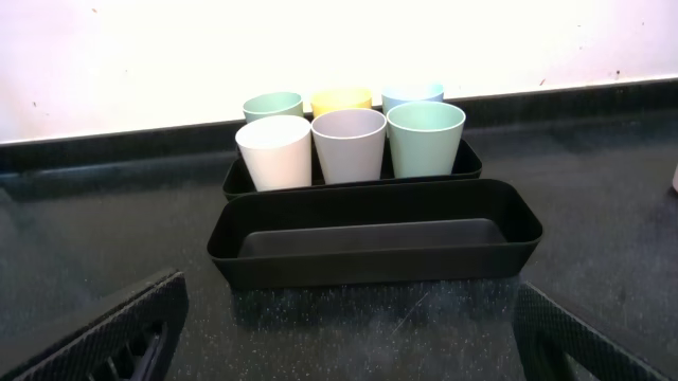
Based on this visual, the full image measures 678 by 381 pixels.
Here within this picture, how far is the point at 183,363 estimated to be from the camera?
0.805 feet

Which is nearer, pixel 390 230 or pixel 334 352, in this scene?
pixel 334 352

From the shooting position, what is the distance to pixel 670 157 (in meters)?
0.388

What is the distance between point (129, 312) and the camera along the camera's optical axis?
74 millimetres

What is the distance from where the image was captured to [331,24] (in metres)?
0.429

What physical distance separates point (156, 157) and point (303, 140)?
12.02 inches

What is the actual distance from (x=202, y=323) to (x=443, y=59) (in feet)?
1.349

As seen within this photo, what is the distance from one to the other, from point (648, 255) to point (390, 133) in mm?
239

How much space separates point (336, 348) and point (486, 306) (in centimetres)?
11.7

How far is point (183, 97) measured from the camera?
498mm

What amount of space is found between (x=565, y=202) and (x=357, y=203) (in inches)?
8.37

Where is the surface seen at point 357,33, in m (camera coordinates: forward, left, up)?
(0.432, -0.033, 0.200)

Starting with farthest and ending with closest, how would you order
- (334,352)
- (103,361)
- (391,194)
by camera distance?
(391,194), (334,352), (103,361)

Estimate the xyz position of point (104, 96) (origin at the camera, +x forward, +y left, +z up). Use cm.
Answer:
(49.9, 33.3, 13.9)

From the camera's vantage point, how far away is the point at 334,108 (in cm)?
40.9

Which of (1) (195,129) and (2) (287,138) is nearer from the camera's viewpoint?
(2) (287,138)

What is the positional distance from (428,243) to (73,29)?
52.6cm

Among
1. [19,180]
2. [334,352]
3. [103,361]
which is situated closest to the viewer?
[103,361]

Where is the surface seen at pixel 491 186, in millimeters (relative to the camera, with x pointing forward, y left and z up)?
(310, -144, 4)

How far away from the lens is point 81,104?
50.6cm

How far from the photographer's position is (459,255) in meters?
0.259

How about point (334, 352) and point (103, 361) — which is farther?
point (334, 352)

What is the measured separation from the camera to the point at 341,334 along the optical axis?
251mm
